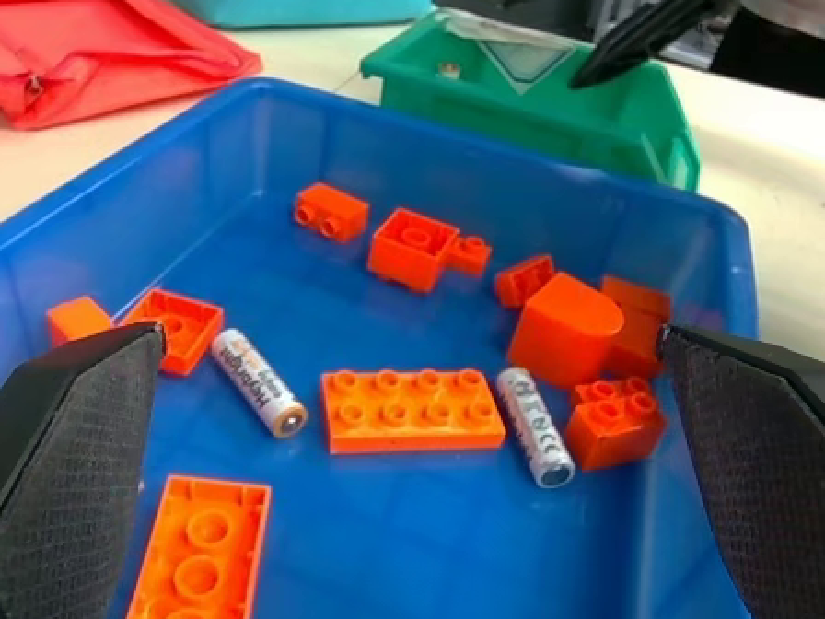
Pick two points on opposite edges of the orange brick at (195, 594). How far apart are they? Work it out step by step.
Physical size ≈ 3.0 cm
Edges: (136, 585), (253, 603)
Size in pixels = √((253 − 136)² + (603 − 585)²) = 118 px
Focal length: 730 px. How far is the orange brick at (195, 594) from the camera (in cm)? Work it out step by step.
Depth = focal length × physical size ÷ size in pixels = 730 × 3.0 ÷ 118 = 18.6 cm
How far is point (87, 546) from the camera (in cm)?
7.2
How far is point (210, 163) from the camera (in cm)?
32.3
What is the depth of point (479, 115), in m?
0.335
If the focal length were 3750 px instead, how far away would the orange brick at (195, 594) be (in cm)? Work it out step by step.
Depth = focal length × physical size ÷ size in pixels = 3750 × 3.0 ÷ 118 = 95.3 cm
